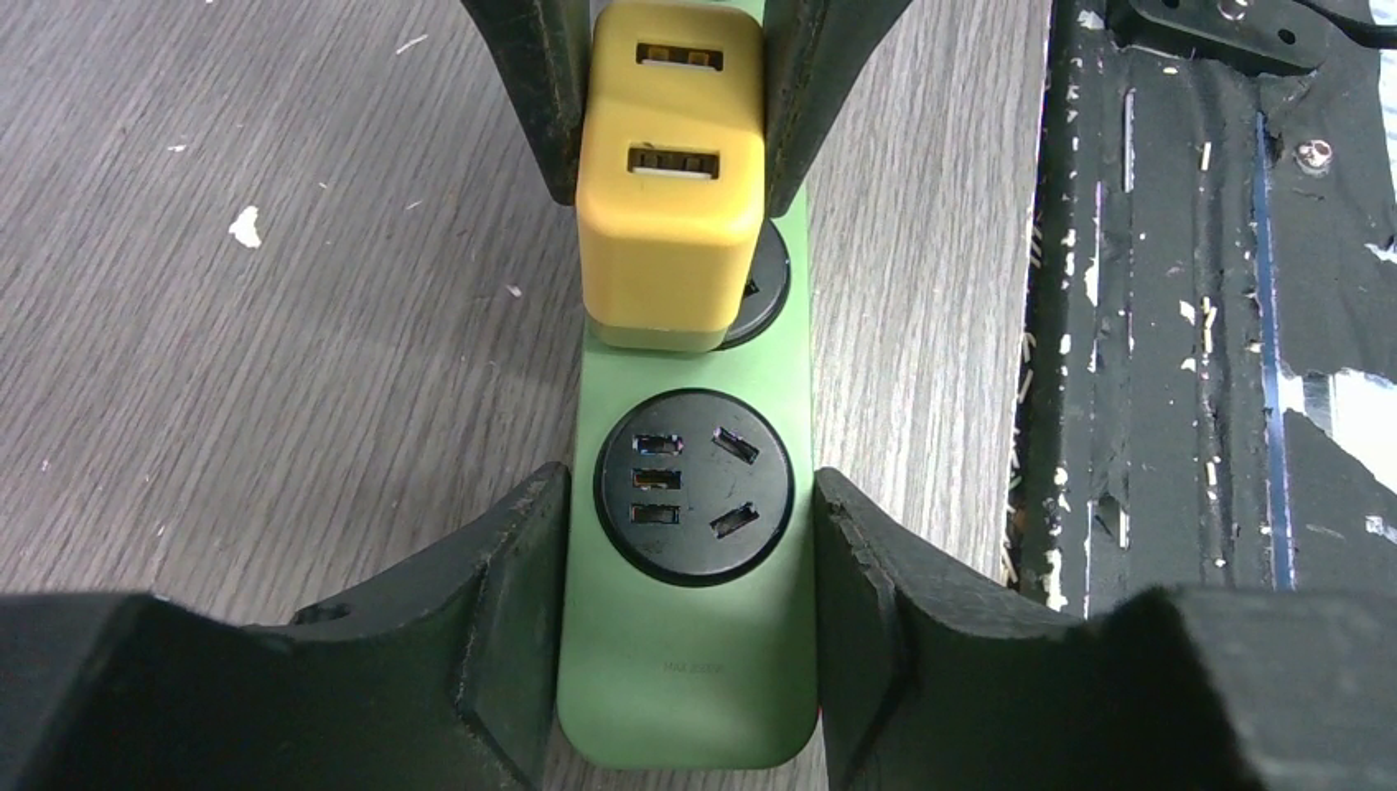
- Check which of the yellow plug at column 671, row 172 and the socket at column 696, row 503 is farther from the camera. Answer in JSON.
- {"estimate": "socket"}
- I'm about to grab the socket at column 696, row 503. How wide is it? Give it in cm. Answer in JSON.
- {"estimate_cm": 3.4}
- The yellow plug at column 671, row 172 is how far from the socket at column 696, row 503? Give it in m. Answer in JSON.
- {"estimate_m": 0.055}
